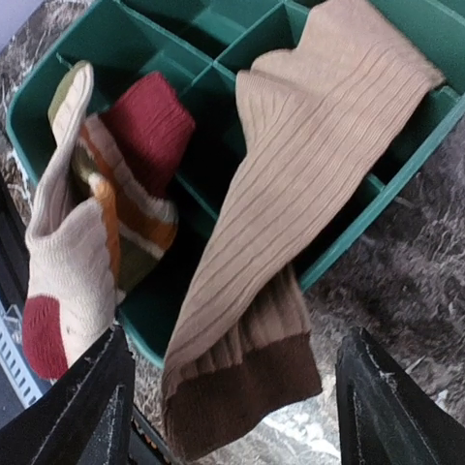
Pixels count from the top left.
Prompt: Turned upside down by a half turn, would the image show the sock @ 149,125 in its left half?
A: no
B: yes
Response: A

Prompt: To separate the sock @ 149,125 from the gripper, is it good advice to move the sock @ 149,125 toward the camera image's left?
A: no
B: yes
Response: B

